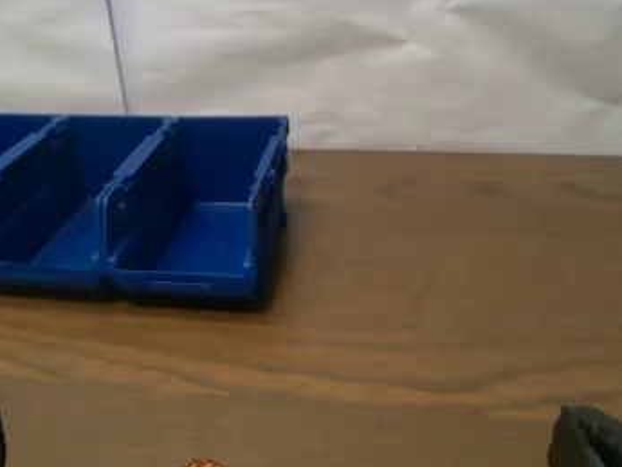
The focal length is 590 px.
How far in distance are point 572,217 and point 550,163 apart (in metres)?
0.105

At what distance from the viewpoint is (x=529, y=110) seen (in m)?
0.562

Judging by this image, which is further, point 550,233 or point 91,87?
point 91,87

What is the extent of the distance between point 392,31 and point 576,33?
0.520 feet

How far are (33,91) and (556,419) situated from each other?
22.60 inches

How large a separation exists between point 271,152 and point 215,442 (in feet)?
0.644

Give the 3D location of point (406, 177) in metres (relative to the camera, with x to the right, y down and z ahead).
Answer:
(0.089, -0.052, 0.557)

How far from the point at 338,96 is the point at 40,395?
380 mm

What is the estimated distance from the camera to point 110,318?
38.8 cm

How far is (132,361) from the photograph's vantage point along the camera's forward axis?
35.2cm

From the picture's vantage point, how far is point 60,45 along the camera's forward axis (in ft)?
1.912

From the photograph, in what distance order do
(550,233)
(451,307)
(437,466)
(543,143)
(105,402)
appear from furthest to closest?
1. (543,143)
2. (550,233)
3. (451,307)
4. (105,402)
5. (437,466)

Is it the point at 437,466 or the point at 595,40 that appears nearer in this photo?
the point at 437,466

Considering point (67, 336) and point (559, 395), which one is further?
point (67, 336)

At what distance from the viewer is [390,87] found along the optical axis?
56.6 centimetres

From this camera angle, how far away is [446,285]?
0.412 metres

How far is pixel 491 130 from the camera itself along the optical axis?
57.7 cm

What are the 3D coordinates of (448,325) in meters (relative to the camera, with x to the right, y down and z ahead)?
(0.086, 0.058, 0.377)

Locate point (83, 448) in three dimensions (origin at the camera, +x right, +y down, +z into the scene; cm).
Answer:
(-11.7, 11.0, 29.9)

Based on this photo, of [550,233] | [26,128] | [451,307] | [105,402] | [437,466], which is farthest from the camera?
[26,128]

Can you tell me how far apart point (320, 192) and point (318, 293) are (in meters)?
0.151

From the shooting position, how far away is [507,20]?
52.3 centimetres

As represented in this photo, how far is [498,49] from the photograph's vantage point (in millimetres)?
537
